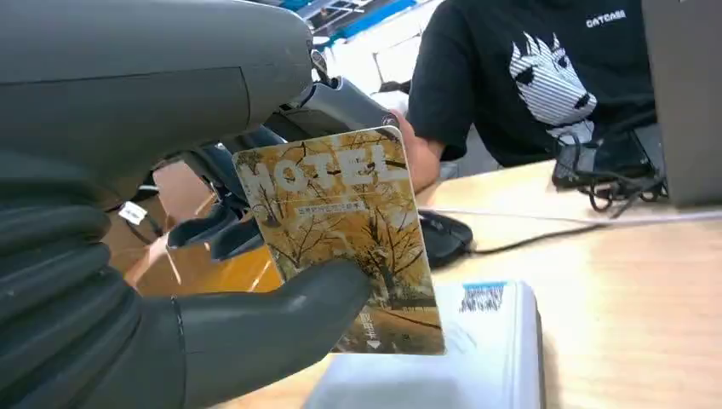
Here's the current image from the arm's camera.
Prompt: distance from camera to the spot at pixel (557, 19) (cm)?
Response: 58 centimetres

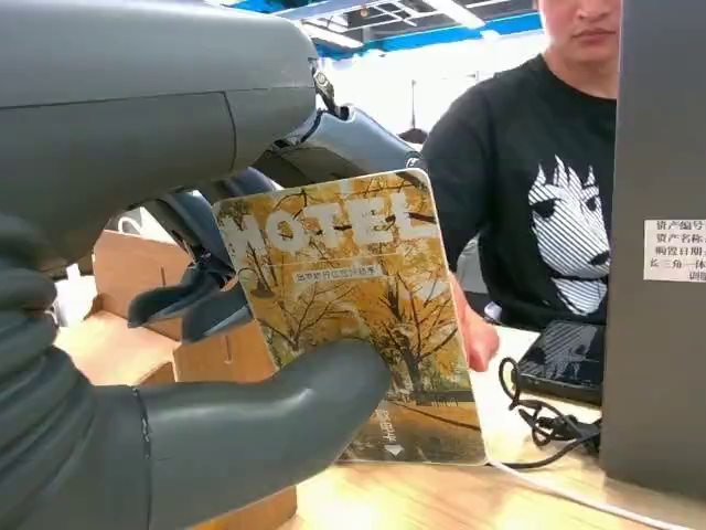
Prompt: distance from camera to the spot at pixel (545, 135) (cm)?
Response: 61 centimetres

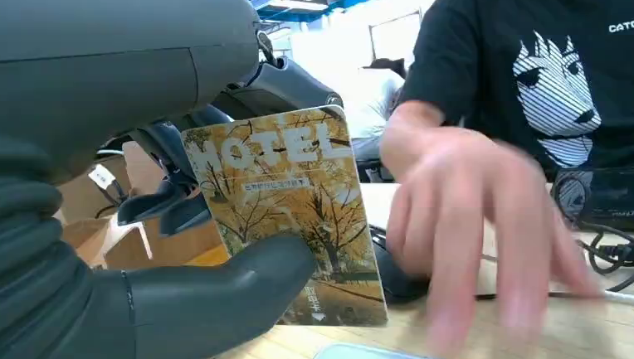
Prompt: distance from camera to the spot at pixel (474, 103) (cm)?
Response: 57 centimetres

